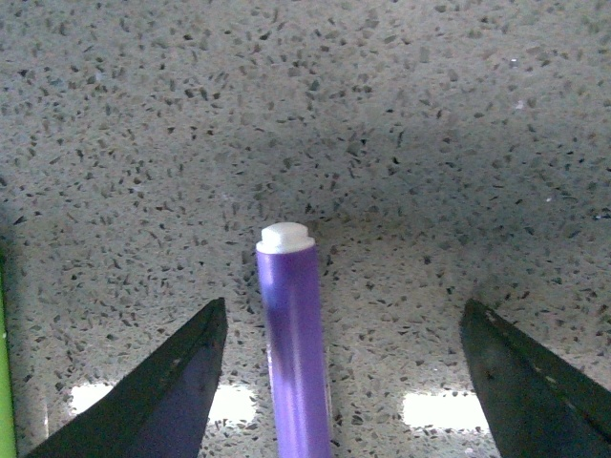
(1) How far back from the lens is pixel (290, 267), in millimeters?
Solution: 94 millimeters
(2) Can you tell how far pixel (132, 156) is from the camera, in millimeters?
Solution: 104 millimeters
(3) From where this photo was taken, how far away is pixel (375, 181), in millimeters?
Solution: 99 millimeters
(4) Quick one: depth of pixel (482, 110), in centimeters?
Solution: 9.4 centimeters
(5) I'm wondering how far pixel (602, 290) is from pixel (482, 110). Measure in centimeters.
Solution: 5.6 centimeters
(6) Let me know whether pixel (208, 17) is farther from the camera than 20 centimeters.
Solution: No
